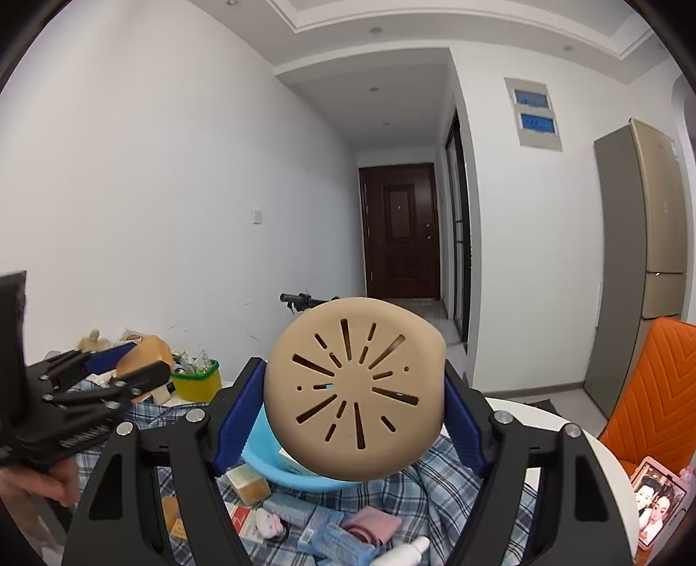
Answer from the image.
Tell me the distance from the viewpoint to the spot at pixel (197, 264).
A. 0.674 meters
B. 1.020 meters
B
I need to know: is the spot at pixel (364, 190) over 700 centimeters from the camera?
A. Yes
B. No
B
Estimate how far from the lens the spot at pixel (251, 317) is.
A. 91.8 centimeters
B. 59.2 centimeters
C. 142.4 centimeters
C
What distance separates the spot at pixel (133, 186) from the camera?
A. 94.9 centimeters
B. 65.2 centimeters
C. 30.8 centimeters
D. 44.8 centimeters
B
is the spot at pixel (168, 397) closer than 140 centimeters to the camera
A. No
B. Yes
B
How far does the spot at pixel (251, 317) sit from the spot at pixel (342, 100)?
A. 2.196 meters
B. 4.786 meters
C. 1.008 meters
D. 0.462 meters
A
